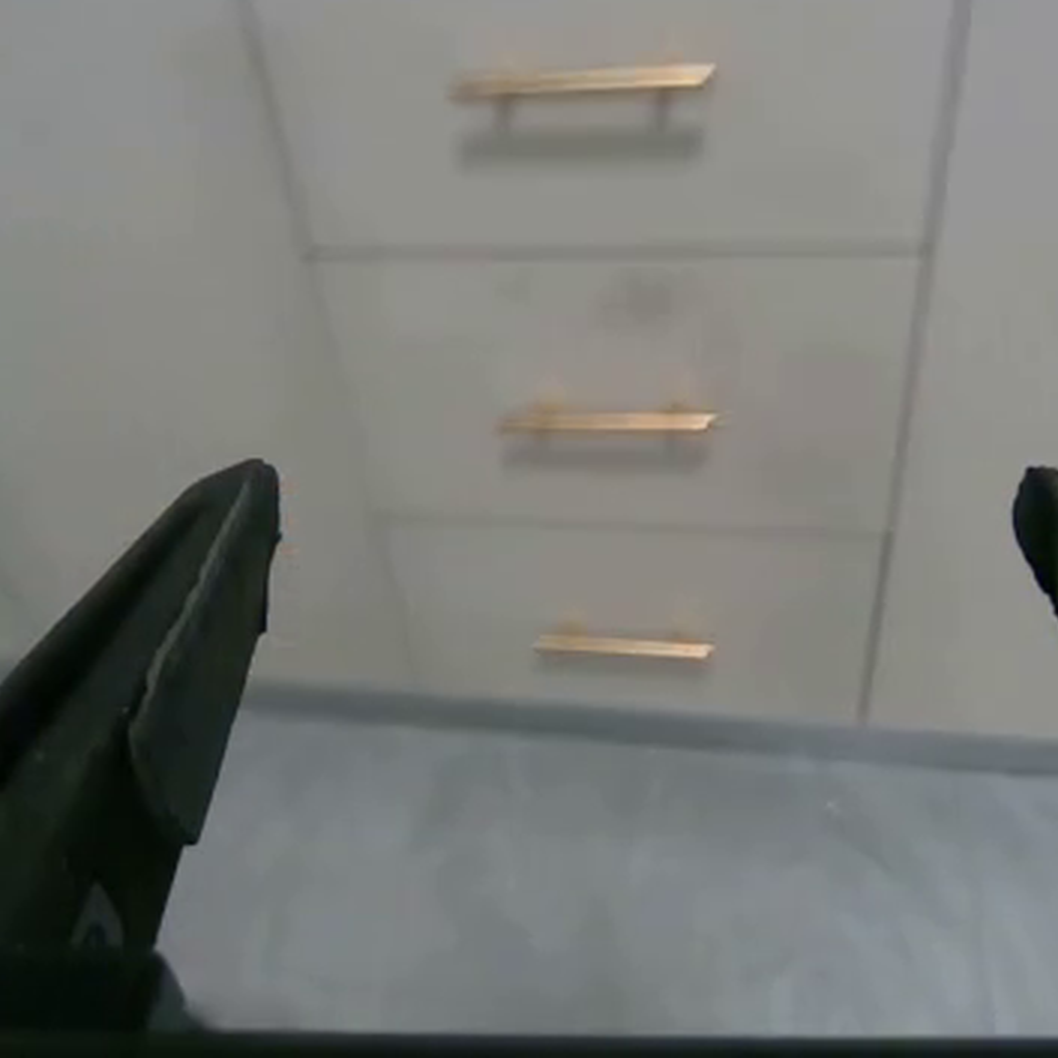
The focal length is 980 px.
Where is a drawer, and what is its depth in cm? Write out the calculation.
Position in the image: (777, 157)
Edge pixels: (280, 113), (933, 113)
Size in pixels = 933 - 280 = 653 px
Actual size ~ 41.3 cm
Depth = focal length * actual size / size in pixels = 980 * 41.3 / 653 = 62.0 cm
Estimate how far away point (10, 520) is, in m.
0.955
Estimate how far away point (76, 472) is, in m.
0.893
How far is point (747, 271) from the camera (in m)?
0.670
